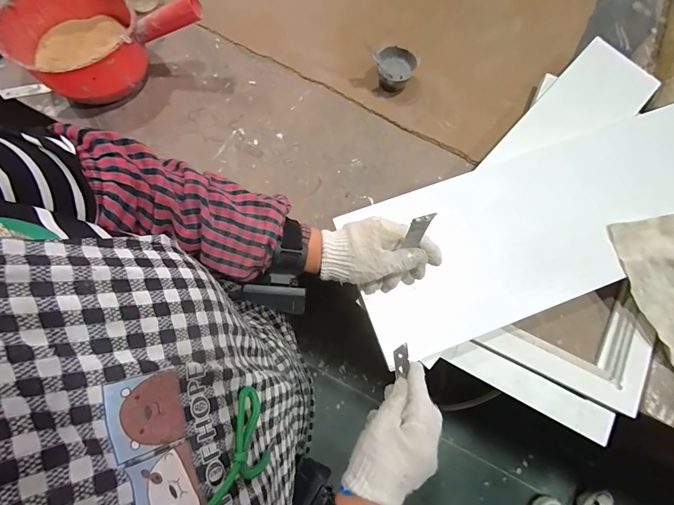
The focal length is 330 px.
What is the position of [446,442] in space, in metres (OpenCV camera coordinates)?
(0.402, 0.697, 1.228)

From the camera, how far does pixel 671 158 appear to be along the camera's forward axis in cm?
48.3

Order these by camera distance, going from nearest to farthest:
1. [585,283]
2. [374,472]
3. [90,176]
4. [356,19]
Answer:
1. [90,176]
2. [374,472]
3. [585,283]
4. [356,19]

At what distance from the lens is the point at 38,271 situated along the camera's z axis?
0.151m

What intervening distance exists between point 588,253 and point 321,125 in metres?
0.411

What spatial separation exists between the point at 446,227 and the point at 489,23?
0.401 m

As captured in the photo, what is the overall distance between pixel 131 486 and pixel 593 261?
1.692ft

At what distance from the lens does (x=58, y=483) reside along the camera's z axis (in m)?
0.130

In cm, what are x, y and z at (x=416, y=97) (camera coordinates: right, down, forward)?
(12.7, -24.7, 53.2)

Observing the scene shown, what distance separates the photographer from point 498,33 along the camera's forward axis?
0.568 m

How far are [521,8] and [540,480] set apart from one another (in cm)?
142.3

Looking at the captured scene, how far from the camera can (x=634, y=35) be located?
593 millimetres

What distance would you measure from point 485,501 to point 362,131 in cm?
133.4

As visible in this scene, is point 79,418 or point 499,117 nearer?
point 79,418

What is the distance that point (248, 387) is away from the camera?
22.2cm

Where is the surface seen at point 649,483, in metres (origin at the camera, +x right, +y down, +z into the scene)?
(1.178, 0.869, 1.257)

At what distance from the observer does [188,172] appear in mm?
296

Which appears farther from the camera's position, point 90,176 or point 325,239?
point 325,239

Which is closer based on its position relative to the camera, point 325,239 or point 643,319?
point 325,239

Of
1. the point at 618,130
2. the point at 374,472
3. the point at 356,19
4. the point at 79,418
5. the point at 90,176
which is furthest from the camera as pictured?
the point at 356,19

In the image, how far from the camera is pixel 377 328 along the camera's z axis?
0.404 metres

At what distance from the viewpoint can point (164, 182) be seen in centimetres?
27.5

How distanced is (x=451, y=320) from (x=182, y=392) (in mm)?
321
